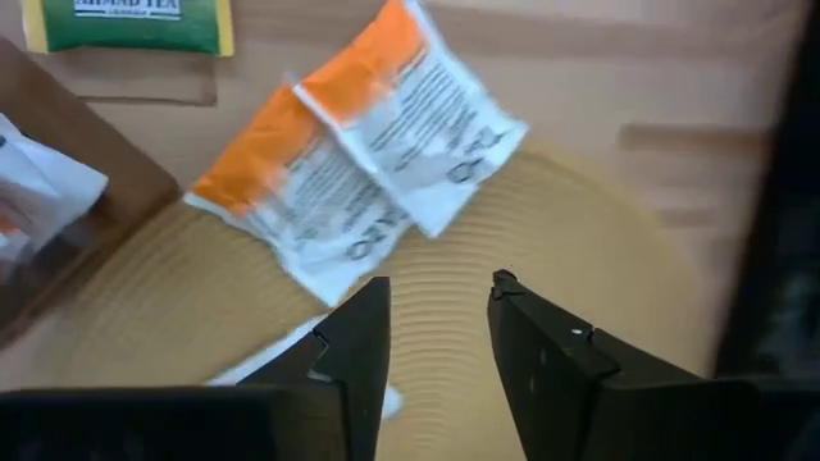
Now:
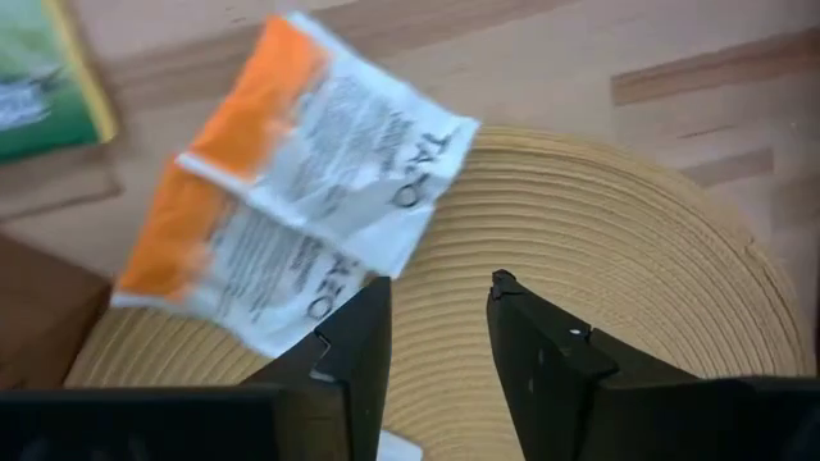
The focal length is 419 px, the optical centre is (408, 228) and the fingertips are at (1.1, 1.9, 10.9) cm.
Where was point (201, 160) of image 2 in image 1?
[310, 95]
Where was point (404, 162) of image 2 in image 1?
[465, 144]
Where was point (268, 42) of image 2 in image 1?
[388, 16]
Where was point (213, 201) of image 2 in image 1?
[305, 133]
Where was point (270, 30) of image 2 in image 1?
[391, 6]
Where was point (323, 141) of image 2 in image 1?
[411, 109]
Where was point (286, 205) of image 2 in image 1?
[366, 153]
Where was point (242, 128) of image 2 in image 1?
[351, 79]
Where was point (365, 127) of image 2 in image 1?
[445, 107]
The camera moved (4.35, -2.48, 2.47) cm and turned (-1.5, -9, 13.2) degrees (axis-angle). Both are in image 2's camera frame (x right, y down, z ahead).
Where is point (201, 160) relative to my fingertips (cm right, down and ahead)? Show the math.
In image 1: (310, 95)
Lens distortion: small
Without the rotation = (310, 95) rotated by (1.5, 9, -13.2) degrees = (348, 105)
Parallax in x = 348 - 201 = 147 px
Pixels from centre = 348 - 408 = -60 px
Depth = (focal length * move right - pixels from centre * move ahead) / parallax = (419 * 4.35 - (-60) * 2.47) / 147 = (1822.65 - (-148.2)) / 147 = 1970.85 / 147 = 13.4 cm
Right of the camera = (x - centre x) * depth / focal length = (201 - 408) * 13.4 / 419 = -6.6 cm
Down from the camera = (y - centre y) * depth / focal length = (160 - 228) * 13.4 / 419 = -2.2 cm
From the fingertips = (right, down, depth) - fingertips = (-6.6, -2.2, 13.4) - (1.1, 1.9, 10.9) = (-7.7, -4.1, 2.5) cm
Would closing now pinch that exact spot? no
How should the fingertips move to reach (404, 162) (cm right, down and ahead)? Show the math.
In image 1: (465, 144)
Lens distortion: small
Without the rotation = (465, 144) rotated by (1.5, 9, -13.2) degrees = (511, 111)
Parallax in x = 511 - 404 = 107 px
Pixels from centre = 511 - 408 = 103 px
Depth = (focal length * move right - pixels from centre * move ahead) / parallax = (419 * 4.35 - 103 * 2.47) / 107 = (1822.65 - 254.41) / 107 = 1568.24 / 107 = 14.7 cm
Right of the camera = (x - centre x) * depth / focal length = (404 - 408) * 14.7 / 419 = -0.1 cm
Down from the camera = (y - centre y) * depth / focal length = (162 - 228) * 14.7 / 419 = -2.3 cm
From the fingertips = (right, down, depth) - fingertips = (-0.1, -2.3, 14.7) - (1.1, 1.9, 10.9) = (-1.2, -4.2, 3.8) cm
Would closing now pinch that exact spot? no
